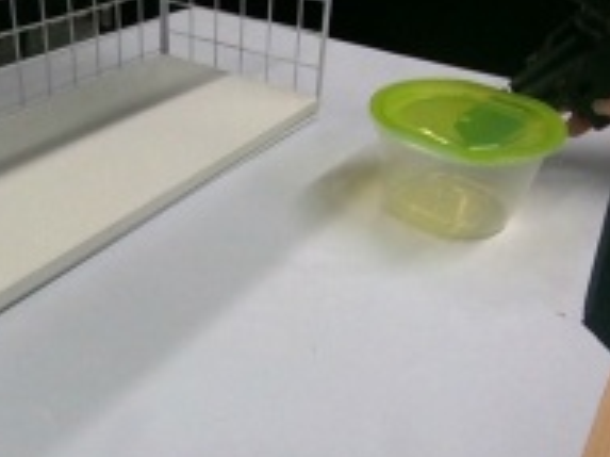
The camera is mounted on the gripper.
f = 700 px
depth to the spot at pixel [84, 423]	26.4cm
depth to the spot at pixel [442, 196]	39.4cm
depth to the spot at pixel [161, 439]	26.4cm
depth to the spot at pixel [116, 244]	36.6cm
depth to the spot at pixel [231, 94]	52.2cm
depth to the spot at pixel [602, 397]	31.6cm
